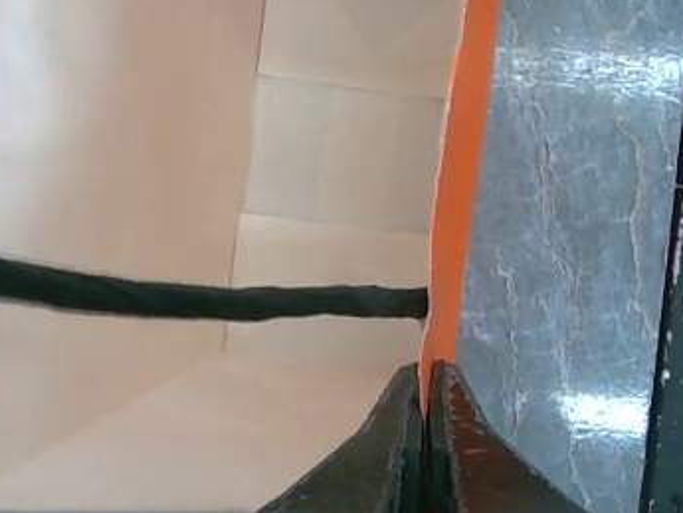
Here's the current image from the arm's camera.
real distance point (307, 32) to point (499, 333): 0.173 m
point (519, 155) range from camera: 0.367 m
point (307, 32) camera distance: 0.382 m
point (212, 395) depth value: 0.409 m
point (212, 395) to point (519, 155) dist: 0.197 m
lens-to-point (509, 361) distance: 0.371 m
